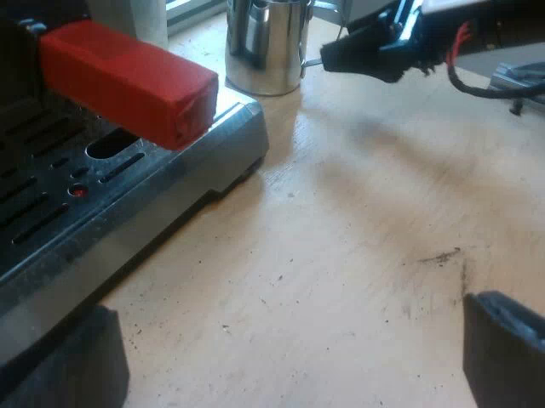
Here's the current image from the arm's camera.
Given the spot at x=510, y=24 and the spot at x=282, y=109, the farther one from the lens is the spot at x=282, y=109.
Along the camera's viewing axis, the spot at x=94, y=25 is 14 centimetres out.
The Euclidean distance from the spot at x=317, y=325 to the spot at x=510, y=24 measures 25 centimetres.
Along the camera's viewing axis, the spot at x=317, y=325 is 32 centimetres out.
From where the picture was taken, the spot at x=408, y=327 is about 32 centimetres away.
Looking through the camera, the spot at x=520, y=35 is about 36 centimetres away.
